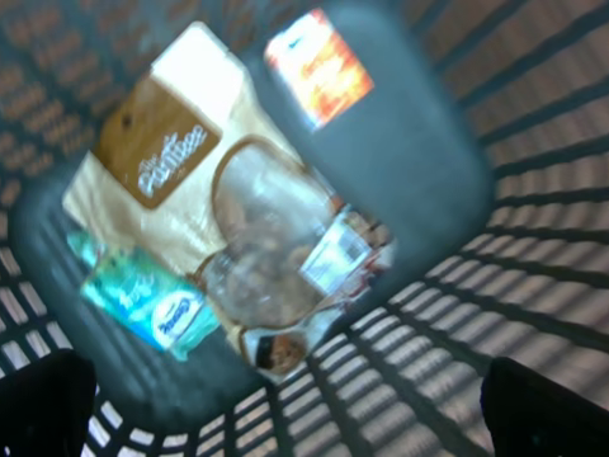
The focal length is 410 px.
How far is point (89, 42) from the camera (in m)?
0.225
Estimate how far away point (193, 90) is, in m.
0.267
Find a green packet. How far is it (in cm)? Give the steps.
Location: (151, 300)
Opposite edges: (68, 243), (205, 338)
Span in the image = √((205 − 68)² + (338 − 243)²) = 167 px
Physical span ≈ 12.3 cm
Depth = focal length × physical span / span in the image = 410 × 12.3 / 167 = 30.2 cm
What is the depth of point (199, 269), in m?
0.267
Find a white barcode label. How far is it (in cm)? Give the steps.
Location: (340, 253)
Opposite edges: (310, 283), (356, 233)
Span in the image = √((356 − 310)² + (283 − 233)²) = 68 px
Physical span ≈ 5.0 cm
Depth = focal length × physical span / span in the image = 410 × 5.0 / 68 = 30.1 cm
